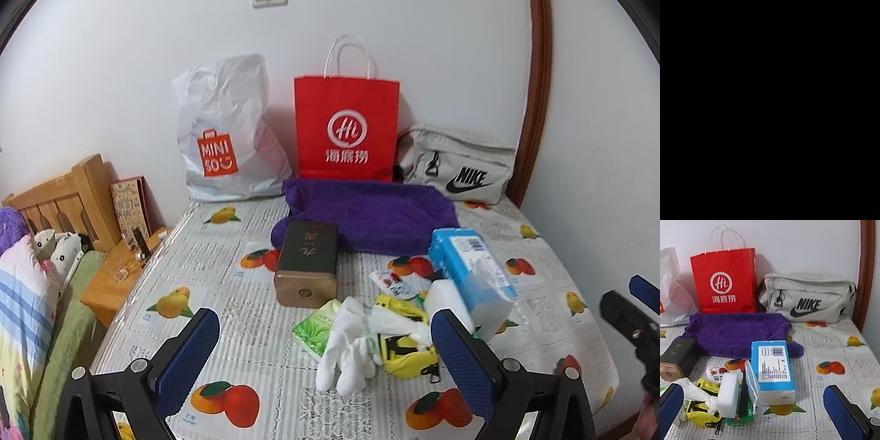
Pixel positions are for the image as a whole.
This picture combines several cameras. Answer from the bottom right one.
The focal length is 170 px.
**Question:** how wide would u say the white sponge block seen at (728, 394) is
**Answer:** 3.8 centimeters

